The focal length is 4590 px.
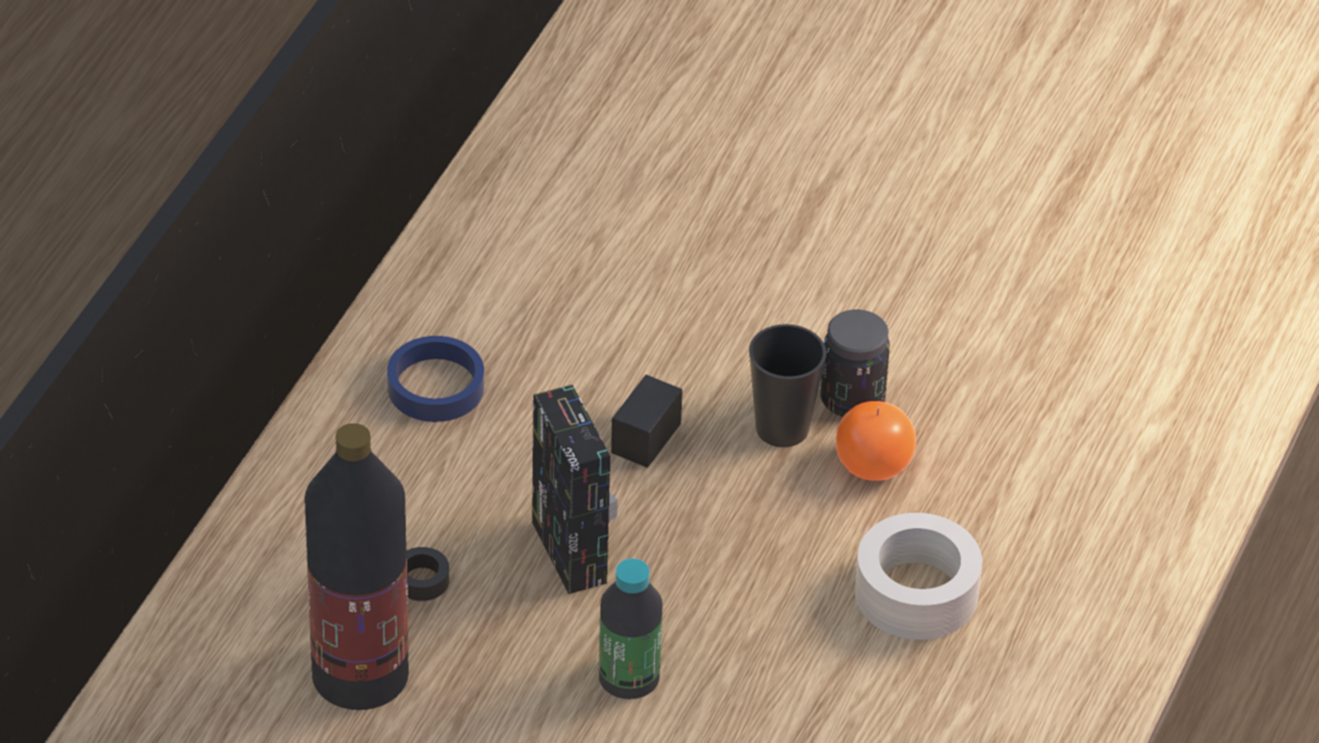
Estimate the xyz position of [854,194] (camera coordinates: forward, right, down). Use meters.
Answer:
(4.621, 0.196, -0.178)

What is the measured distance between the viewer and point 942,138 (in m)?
4.684

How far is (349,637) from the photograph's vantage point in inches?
159.78

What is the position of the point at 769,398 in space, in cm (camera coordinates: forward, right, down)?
(431.9, 10.3, 2.5)

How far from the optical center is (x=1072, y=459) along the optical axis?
437.1 centimetres

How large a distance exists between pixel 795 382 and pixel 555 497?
10.55 inches

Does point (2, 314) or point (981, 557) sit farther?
point (2, 314)

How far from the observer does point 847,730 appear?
13.540 ft

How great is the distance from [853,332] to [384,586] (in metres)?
0.580

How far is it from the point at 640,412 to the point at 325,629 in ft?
1.408

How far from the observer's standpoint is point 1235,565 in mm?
4309

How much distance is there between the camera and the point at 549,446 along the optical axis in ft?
13.654

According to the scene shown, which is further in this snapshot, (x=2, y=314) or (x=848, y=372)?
(x=2, y=314)

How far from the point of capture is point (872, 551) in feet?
13.831

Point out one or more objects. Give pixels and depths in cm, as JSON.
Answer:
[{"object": "cup", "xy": [785, 382], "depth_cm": 429.4}]

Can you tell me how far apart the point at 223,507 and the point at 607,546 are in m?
0.373

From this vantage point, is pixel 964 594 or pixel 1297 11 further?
pixel 1297 11

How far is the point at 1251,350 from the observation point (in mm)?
4481
